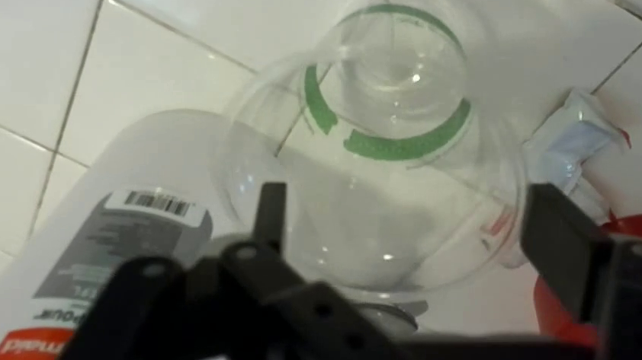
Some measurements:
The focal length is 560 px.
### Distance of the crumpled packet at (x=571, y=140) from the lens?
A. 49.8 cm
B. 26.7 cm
B. 26.7 cm

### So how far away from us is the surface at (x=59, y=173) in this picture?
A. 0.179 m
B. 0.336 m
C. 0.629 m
B. 0.336 m

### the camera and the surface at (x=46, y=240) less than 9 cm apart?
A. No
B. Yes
A. No

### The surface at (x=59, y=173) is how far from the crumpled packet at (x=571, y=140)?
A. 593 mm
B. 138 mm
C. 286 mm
C. 286 mm

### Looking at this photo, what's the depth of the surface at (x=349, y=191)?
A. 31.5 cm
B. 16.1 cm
A. 31.5 cm

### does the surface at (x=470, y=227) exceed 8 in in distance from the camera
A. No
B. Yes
B. Yes

